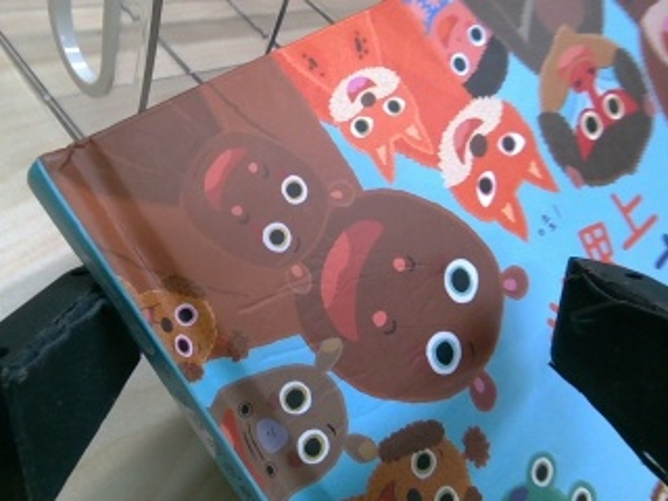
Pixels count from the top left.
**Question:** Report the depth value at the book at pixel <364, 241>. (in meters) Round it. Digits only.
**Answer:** 0.09

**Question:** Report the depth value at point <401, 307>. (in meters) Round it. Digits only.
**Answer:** 0.09

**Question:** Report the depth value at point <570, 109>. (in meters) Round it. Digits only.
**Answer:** 0.12

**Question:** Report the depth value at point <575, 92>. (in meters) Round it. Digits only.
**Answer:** 0.12

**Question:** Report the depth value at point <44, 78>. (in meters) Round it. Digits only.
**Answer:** 0.20

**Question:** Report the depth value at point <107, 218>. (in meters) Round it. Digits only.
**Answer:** 0.07

